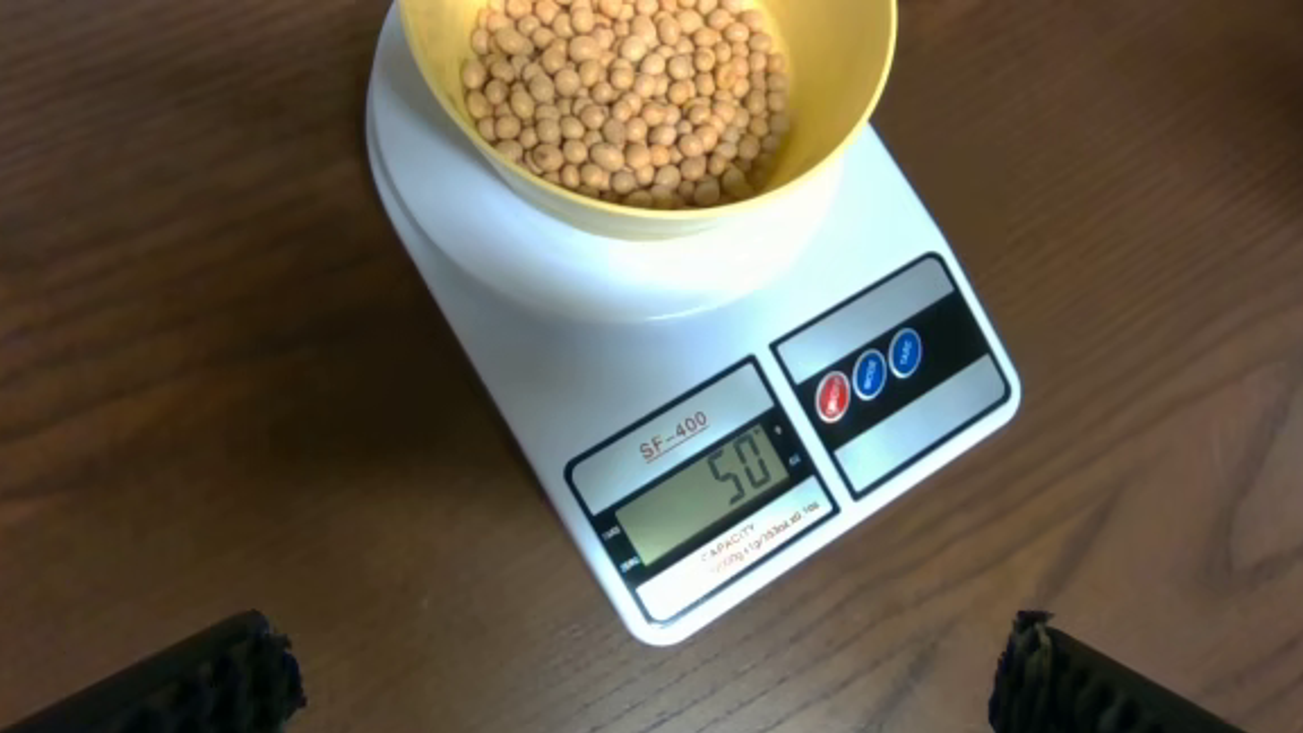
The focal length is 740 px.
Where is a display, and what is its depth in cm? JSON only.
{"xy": [731, 476], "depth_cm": 22.0}
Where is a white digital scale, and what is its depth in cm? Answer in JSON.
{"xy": [727, 421], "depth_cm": 22.1}
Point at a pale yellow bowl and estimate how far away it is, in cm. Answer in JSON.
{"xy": [853, 44], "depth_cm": 18.9}
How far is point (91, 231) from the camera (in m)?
0.226
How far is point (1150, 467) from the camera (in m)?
0.261
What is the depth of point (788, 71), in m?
0.217
